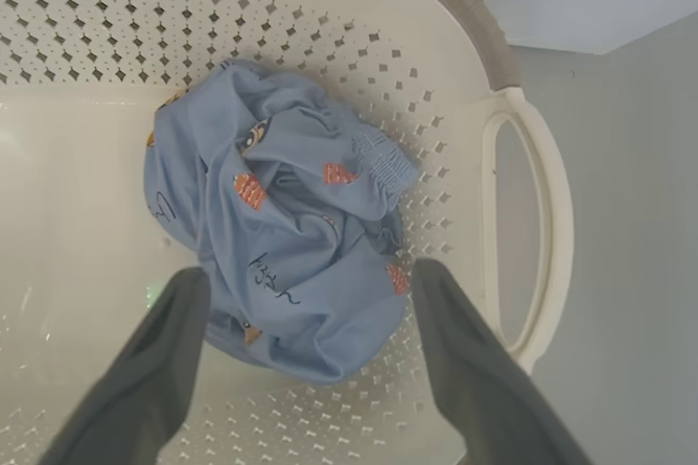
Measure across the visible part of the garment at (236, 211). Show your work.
True size: about 14.1 cm
Opposite edges: (145, 188), (396, 251)
Size in pixels = sqrt((396 - 145)^2 + (251 - 188)^2) = 259 px
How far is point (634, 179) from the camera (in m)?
0.402
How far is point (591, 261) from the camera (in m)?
0.382
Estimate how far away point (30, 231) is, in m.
0.287
